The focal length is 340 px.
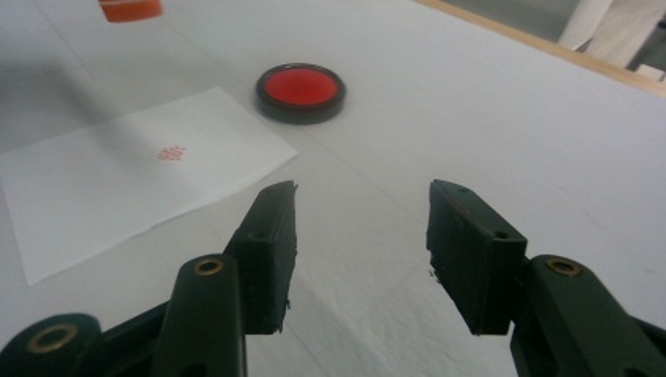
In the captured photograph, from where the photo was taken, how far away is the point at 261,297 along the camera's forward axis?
7.4 cm

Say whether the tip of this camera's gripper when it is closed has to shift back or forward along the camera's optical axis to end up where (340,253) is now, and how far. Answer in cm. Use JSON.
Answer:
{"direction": "forward", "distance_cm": 6.2}

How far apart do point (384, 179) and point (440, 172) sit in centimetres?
4.0

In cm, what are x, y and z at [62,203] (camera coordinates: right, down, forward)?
(-14.6, 0.8, 18.3)

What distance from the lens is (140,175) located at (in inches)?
7.93

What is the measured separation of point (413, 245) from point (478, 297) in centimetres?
10.7

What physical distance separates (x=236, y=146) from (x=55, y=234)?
0.106m

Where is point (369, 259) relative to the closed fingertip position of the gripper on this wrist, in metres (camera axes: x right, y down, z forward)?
(0.010, 0.030, 0.060)

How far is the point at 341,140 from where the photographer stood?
237 millimetres

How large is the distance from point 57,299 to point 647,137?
39.6 cm

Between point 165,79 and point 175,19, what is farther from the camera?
point 175,19

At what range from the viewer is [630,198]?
21.6cm

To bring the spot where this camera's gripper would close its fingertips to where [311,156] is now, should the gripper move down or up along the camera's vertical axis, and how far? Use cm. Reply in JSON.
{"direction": "up", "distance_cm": 2.7}

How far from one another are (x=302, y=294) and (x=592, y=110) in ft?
0.964

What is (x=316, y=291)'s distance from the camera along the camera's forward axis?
15.9 centimetres

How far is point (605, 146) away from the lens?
0.832 feet

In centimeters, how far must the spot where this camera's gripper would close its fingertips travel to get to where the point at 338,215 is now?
7.9

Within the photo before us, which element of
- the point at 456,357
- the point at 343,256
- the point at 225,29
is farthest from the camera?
the point at 225,29

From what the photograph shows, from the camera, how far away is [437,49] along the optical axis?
0.352 metres

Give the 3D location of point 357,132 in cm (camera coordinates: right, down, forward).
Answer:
(1.8, -4.0, 24.5)

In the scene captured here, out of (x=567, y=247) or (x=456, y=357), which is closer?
(x=456, y=357)

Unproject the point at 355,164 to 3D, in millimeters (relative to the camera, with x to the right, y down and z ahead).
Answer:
(15, -15, 221)

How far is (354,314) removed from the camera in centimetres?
15.2

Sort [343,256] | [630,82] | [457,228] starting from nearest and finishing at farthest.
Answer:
[457,228]
[343,256]
[630,82]

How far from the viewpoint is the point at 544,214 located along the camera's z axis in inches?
7.95

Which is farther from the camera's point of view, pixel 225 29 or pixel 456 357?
pixel 225 29

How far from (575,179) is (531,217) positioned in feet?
0.184
